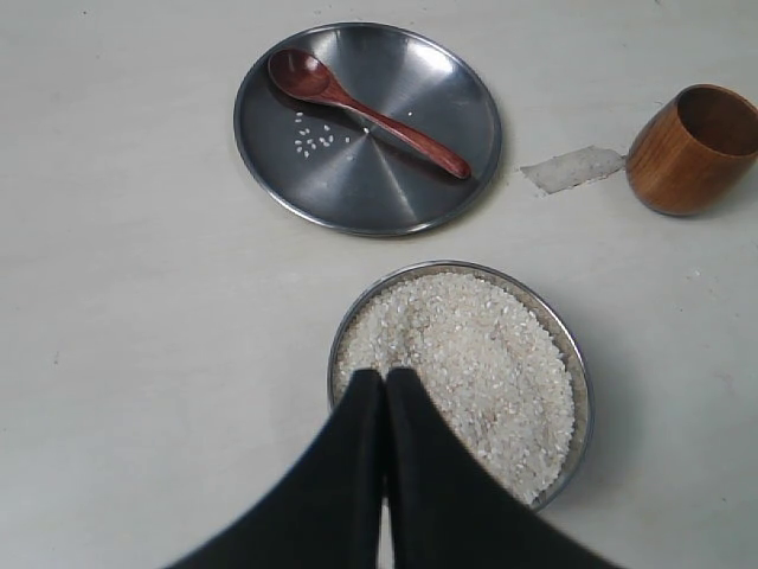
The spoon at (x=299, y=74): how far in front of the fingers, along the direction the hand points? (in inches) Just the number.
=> 15
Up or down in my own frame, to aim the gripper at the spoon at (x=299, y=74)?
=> up
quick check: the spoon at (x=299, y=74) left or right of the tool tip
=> left
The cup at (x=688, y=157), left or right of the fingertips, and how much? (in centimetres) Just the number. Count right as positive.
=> 21
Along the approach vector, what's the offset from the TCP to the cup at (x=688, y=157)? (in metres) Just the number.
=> 0.30
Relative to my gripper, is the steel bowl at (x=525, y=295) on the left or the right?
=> right
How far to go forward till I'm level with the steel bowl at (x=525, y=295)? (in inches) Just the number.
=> 8
